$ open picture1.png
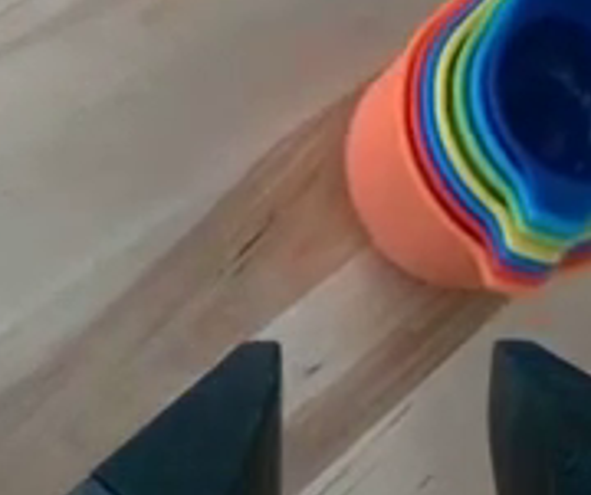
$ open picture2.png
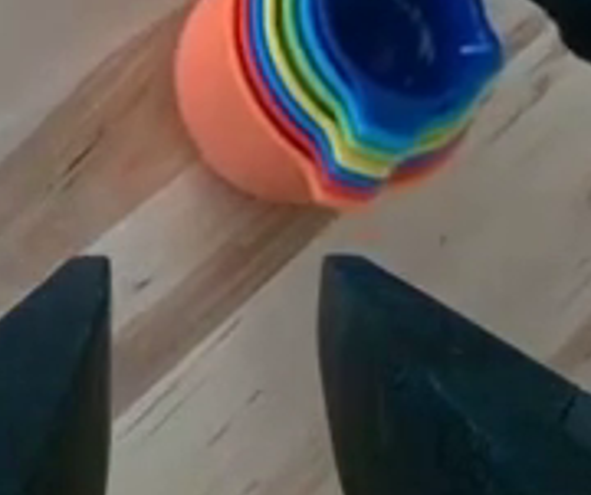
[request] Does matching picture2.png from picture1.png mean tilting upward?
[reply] no
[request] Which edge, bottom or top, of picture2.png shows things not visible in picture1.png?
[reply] bottom
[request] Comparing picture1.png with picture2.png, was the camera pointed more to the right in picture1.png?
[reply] no
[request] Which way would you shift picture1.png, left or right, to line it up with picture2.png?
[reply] left
